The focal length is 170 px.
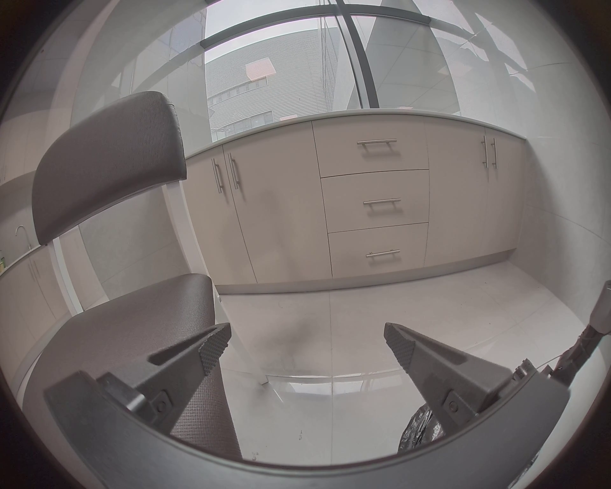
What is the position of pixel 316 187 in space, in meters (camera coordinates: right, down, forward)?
(0.042, -0.223, 0.613)

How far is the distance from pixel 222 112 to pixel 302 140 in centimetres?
110.7

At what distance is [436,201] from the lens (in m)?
0.572

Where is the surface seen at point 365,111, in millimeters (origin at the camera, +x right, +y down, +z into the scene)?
(214, -484, 472)

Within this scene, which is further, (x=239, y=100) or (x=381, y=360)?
(x=239, y=100)

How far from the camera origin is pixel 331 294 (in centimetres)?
82.5

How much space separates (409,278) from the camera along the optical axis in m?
0.776

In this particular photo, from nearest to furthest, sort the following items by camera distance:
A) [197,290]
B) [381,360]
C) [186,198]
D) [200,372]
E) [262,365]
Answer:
[200,372], [197,290], [381,360], [262,365], [186,198]

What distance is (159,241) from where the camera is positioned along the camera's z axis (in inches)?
25.64

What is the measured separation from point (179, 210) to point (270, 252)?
1.675 ft

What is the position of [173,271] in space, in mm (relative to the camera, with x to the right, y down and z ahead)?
(-691, 134, 718)

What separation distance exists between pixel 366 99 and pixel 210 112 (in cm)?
121.8

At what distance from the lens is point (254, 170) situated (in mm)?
608

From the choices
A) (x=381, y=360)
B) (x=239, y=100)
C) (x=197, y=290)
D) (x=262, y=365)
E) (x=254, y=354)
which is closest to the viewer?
(x=197, y=290)

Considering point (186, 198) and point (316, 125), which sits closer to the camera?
point (316, 125)

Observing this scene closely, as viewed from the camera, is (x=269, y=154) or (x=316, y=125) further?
(x=269, y=154)

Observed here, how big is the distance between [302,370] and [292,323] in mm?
227

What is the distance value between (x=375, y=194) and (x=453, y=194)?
377 mm

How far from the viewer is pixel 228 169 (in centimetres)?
61.1

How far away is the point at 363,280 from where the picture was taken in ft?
2.638

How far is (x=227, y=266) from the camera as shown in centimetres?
79.4

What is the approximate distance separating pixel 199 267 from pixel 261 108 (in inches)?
54.23

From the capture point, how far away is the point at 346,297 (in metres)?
0.780
